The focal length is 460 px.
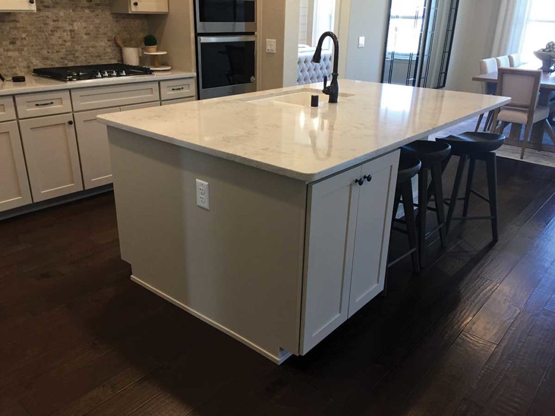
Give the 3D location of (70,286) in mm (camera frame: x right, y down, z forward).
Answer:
(-1103, 418, 2475)

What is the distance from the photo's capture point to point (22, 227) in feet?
10.3

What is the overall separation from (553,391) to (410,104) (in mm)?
1631

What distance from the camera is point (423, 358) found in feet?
6.57

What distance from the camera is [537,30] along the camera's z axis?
7090 millimetres

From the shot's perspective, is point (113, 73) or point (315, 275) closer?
point (315, 275)

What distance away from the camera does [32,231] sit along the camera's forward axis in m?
3.09

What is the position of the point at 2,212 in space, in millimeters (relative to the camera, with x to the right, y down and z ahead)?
(-1910, 32, 3221)

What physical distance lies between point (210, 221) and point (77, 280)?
103cm

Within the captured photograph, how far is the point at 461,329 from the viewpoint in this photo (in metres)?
2.20

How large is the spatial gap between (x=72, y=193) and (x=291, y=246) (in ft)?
8.08

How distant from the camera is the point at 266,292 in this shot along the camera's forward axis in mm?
1876

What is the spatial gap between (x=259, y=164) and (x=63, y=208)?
2409 mm

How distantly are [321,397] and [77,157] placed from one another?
2.62 m

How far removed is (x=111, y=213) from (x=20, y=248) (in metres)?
0.69

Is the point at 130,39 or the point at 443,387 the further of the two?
the point at 130,39

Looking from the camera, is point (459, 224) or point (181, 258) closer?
point (181, 258)

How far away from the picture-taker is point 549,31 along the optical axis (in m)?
7.01

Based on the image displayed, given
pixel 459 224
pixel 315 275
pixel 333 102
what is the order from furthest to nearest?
1. pixel 459 224
2. pixel 333 102
3. pixel 315 275

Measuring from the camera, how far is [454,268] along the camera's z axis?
2.74m

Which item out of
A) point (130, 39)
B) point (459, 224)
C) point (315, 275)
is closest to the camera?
point (315, 275)

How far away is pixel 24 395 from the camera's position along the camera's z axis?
1.76 meters

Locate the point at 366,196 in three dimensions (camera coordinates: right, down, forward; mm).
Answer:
(368, -46, 1915)
